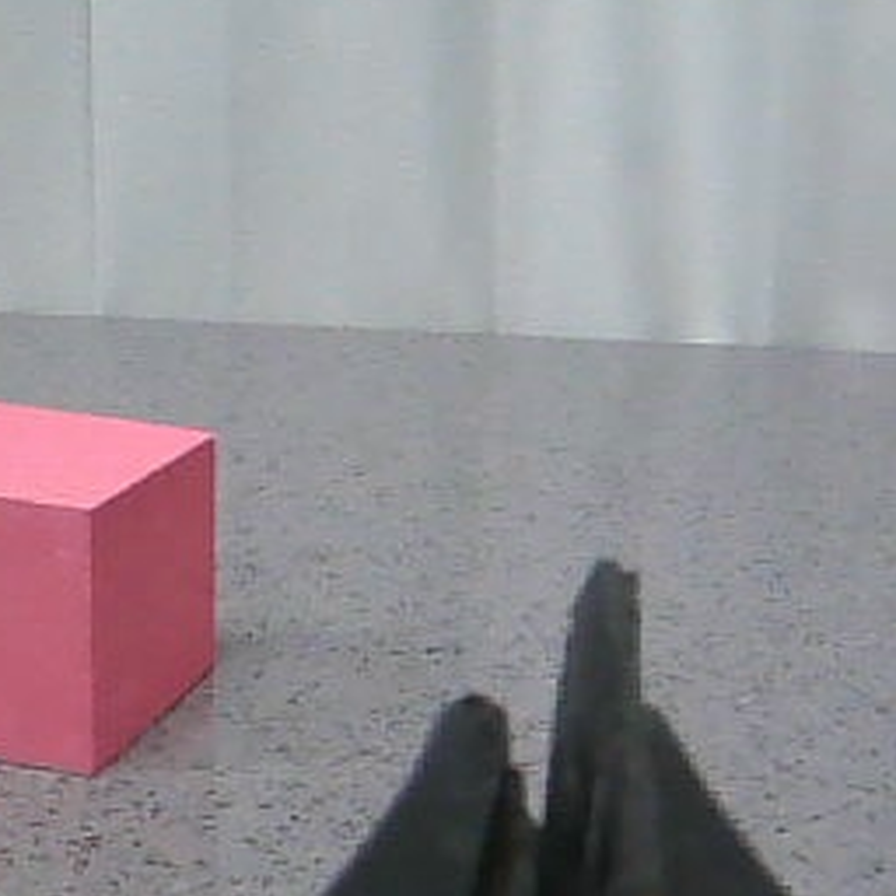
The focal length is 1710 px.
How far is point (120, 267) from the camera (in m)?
0.790
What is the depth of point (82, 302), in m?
0.798
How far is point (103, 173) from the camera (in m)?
0.778
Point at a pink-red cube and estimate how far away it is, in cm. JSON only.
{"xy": [33, 582], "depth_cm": 35.8}
